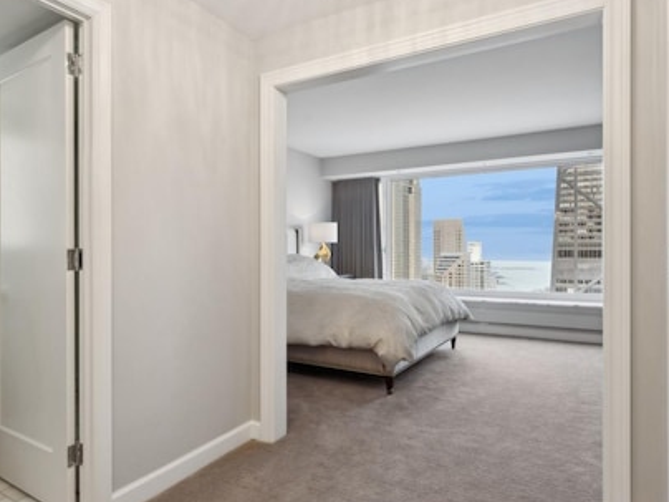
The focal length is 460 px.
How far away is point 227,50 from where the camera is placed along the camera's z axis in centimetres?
255

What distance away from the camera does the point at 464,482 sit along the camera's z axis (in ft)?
7.46

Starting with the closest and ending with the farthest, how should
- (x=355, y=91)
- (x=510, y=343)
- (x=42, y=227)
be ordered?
(x=42, y=227)
(x=355, y=91)
(x=510, y=343)

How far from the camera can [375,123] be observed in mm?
5487

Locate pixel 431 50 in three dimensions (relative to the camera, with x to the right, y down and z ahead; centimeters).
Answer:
(45, -96, 228)

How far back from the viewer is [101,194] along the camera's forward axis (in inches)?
71.3

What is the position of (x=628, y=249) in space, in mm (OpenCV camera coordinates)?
(1134, -3, 1909)

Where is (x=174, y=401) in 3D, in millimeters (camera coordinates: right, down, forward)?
(-797, 747, 2167)

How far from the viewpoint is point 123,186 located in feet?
6.29

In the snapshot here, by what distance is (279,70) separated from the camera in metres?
2.65

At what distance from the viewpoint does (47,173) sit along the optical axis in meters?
1.90

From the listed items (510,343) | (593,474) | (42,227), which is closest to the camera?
(42,227)

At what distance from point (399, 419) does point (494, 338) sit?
3.39m

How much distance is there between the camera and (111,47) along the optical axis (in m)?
1.88

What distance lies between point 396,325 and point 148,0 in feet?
8.88

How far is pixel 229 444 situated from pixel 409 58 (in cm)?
227

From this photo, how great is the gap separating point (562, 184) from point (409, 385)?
13.5 feet

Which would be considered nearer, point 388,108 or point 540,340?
point 388,108

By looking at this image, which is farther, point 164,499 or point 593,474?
point 593,474

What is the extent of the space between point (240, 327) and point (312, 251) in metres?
4.54

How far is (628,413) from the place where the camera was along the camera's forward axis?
74.2 inches

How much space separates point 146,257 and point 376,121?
3.95m

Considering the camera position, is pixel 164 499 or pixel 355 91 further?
pixel 355 91
